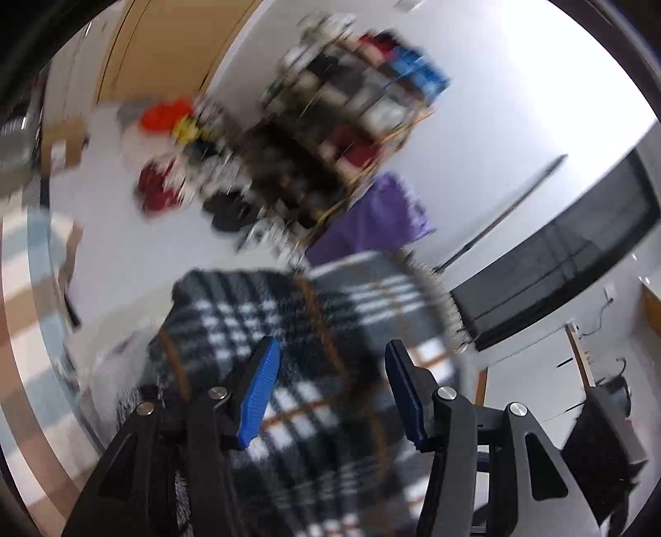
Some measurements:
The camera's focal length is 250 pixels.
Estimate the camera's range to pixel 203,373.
9.2 centimeters

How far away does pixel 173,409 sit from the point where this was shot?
6.6 centimeters

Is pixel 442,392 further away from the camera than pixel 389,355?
No

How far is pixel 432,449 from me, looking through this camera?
6.5 centimeters

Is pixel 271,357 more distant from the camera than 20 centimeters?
No

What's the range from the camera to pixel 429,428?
6.7 centimeters

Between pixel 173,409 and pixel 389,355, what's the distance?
9.1 centimeters

